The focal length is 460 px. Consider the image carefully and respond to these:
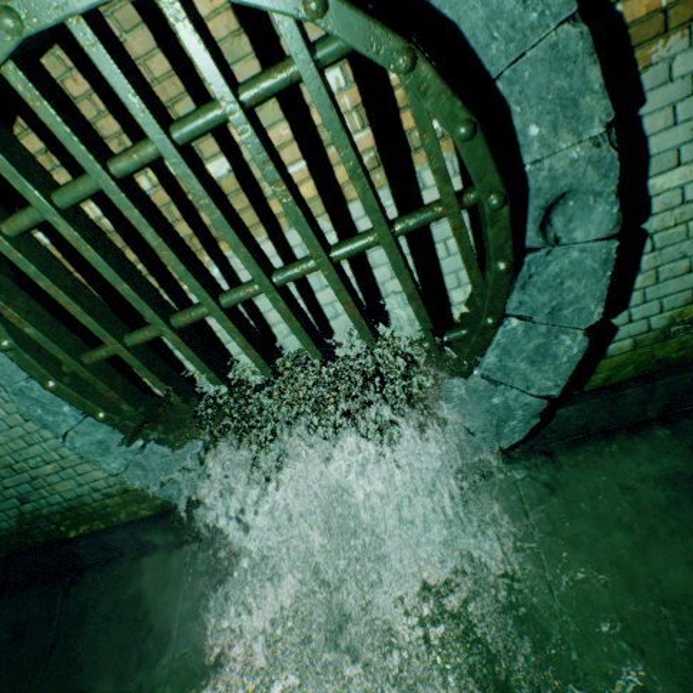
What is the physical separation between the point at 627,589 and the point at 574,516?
16.2 inches

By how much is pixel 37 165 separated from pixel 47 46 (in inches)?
21.1

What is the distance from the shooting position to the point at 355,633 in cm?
265

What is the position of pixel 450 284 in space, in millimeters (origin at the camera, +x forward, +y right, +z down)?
(2484, 567, -335)

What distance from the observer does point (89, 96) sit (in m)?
2.11

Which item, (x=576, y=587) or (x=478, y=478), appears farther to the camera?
(x=478, y=478)

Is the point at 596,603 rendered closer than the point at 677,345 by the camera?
Yes

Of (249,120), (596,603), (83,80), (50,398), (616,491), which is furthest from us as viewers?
(50,398)

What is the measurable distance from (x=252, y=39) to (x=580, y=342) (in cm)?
204

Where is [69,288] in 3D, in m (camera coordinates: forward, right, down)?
(2.21, -1.32, -0.27)

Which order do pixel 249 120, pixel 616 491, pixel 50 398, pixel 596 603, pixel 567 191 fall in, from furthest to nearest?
1. pixel 50 398
2. pixel 616 491
3. pixel 596 603
4. pixel 567 191
5. pixel 249 120

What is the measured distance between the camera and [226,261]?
253cm

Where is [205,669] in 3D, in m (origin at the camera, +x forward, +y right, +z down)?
(2.90, -0.89, 2.06)

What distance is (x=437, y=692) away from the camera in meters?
2.25

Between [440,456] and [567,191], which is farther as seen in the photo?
[440,456]

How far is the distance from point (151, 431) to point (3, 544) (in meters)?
2.53

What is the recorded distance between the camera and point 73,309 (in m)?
2.24

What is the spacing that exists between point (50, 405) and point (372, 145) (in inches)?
94.7

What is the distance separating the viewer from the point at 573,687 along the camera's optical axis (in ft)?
6.66

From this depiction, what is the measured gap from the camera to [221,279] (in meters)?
2.59

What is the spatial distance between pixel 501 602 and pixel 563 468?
82 cm

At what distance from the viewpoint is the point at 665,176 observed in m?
2.12

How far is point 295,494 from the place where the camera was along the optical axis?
9.74 ft
